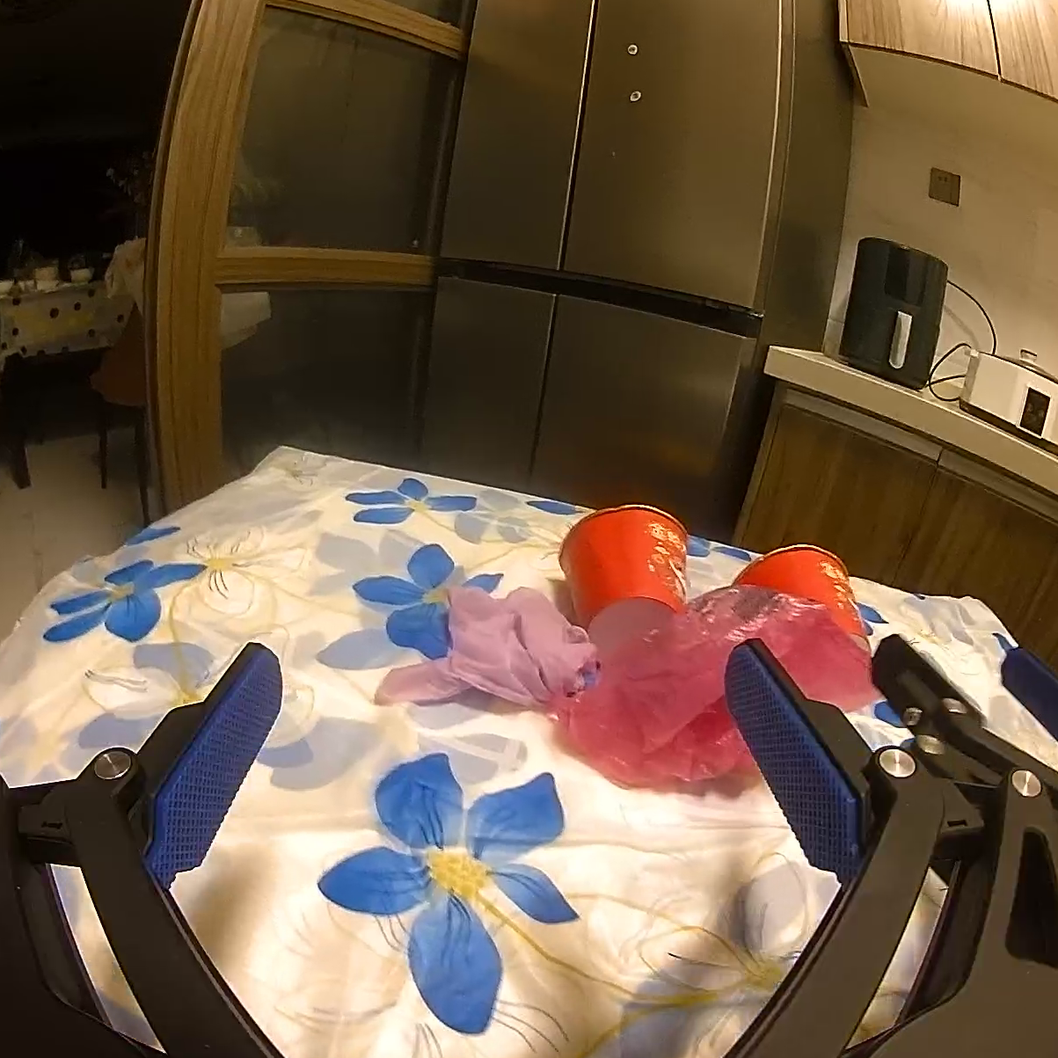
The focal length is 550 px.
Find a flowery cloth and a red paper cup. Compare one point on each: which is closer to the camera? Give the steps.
Flowery cloth: pixel (415, 885), depth ≈ 14.6 cm
Red paper cup: pixel (625, 550), depth ≈ 28.6 cm
Compare the depths: 14.6 < 28.6
Answer: flowery cloth
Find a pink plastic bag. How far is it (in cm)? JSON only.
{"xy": [654, 722], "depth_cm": 19.4}
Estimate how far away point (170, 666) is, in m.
0.209
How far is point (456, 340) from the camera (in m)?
1.120
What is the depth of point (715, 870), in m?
0.162
